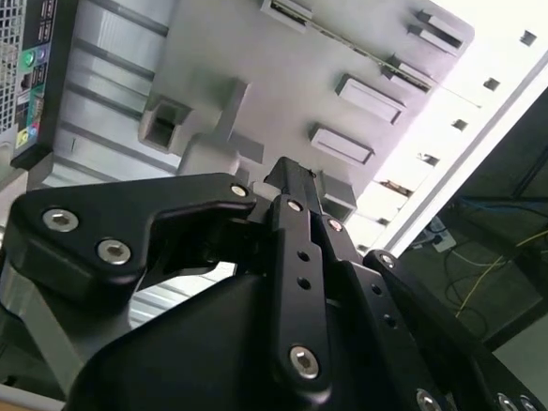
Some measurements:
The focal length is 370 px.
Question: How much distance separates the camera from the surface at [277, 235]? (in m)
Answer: 0.102 m

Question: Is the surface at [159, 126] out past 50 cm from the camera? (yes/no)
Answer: No

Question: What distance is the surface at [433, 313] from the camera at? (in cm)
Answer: 10.6 cm

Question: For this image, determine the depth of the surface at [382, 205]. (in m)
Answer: 0.382 m

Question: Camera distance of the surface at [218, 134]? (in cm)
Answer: 20.9 cm

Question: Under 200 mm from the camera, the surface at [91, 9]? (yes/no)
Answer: No

